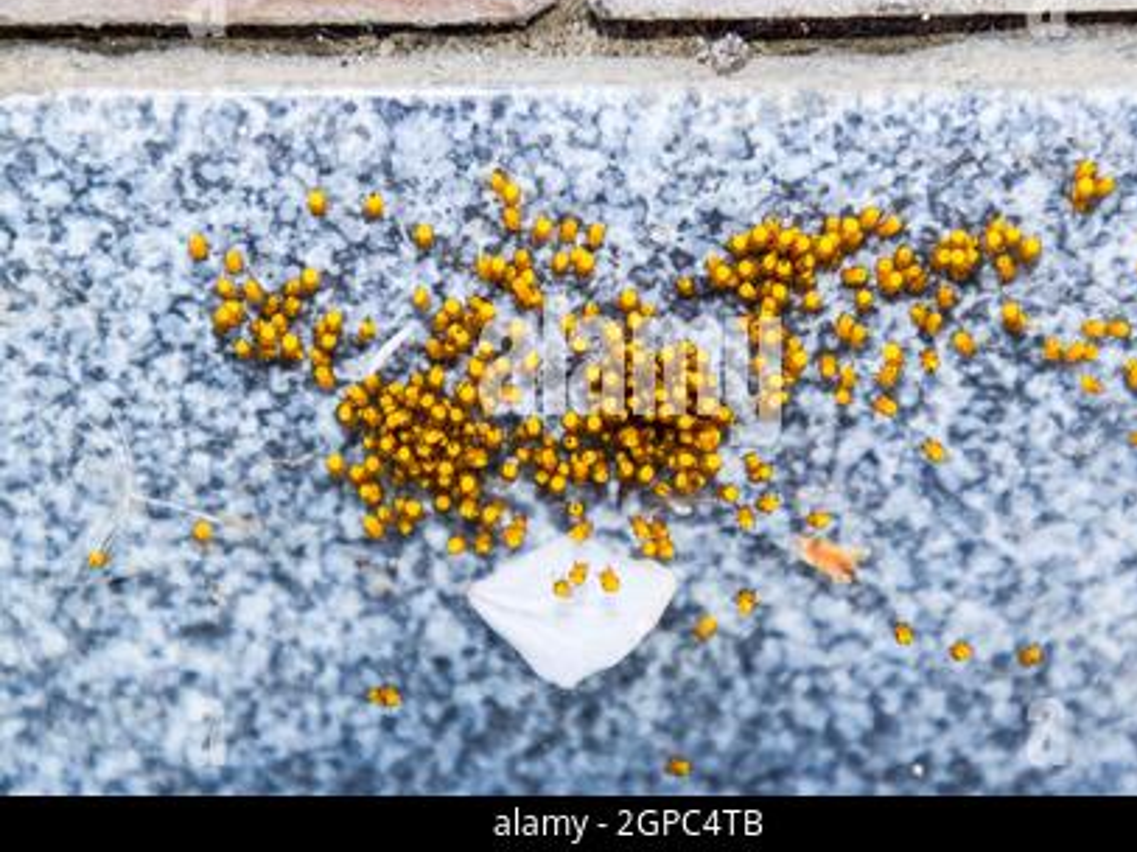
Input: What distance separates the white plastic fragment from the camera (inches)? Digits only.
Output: 6.7
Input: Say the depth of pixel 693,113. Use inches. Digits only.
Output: 6.5
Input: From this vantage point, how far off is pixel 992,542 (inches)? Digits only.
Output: 6.7
